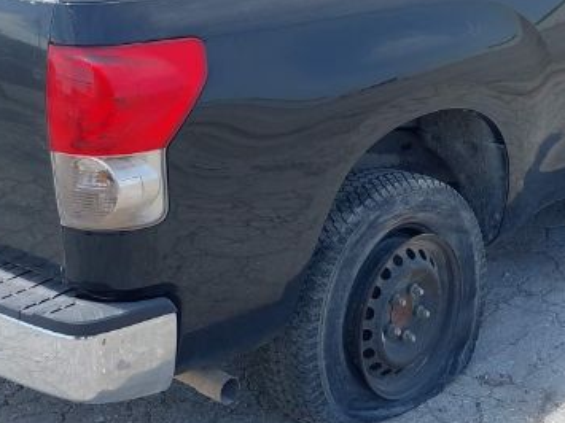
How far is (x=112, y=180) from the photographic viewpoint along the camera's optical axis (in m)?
2.45

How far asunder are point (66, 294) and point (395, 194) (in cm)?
106

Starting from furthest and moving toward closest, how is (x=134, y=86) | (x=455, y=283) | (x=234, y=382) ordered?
(x=455, y=283), (x=234, y=382), (x=134, y=86)

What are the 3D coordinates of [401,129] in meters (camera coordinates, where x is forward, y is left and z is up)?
(3.40, -0.40, 0.27)

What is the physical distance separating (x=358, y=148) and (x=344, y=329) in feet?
2.00

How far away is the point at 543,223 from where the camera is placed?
5084 mm

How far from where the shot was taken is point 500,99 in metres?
3.40

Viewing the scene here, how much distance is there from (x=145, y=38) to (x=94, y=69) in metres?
0.14

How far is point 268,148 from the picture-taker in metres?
2.69

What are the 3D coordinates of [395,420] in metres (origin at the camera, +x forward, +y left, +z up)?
(3.43, -0.37, -0.68)

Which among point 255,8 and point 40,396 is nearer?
point 255,8

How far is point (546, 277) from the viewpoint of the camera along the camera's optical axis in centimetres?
452

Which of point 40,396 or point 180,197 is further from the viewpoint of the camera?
point 40,396

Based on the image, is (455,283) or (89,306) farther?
(455,283)

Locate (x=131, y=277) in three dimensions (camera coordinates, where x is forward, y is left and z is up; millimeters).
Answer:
(2538, 366, -158)

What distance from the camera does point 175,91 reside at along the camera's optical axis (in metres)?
2.46

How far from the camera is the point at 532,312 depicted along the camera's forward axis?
419 centimetres

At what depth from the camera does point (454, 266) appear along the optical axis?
350cm

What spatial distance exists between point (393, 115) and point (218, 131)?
2.20 ft

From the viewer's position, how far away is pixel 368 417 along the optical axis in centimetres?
334

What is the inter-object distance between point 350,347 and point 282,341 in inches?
11.6

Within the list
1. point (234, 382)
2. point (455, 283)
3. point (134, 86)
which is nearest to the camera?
point (134, 86)

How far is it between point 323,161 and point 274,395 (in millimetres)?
799
